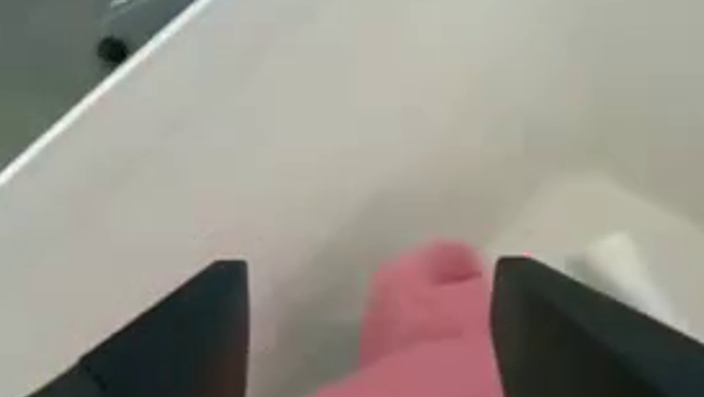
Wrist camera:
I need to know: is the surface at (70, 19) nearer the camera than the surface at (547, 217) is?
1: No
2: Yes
1
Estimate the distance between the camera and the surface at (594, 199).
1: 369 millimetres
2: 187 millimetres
1
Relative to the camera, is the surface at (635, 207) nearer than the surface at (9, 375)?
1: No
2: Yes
1
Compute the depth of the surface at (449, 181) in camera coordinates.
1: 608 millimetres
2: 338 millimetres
2
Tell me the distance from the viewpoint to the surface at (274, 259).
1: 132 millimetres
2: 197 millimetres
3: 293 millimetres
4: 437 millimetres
3
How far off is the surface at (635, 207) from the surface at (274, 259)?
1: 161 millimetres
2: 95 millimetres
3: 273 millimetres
1
